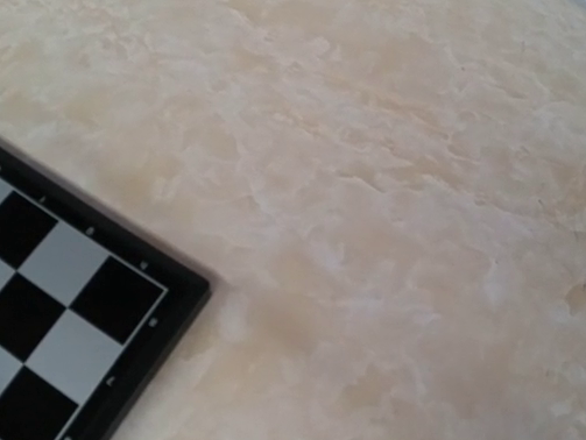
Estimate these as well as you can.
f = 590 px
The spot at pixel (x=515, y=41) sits 39.8 centimeters from the camera.
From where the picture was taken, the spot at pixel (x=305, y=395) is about 26.7 centimeters away.
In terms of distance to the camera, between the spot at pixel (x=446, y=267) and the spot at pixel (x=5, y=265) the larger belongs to the spot at pixel (x=446, y=267).
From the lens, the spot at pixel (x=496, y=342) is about 28.9 centimeters away.
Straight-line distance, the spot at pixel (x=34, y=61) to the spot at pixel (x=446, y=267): 27.1 centimeters.
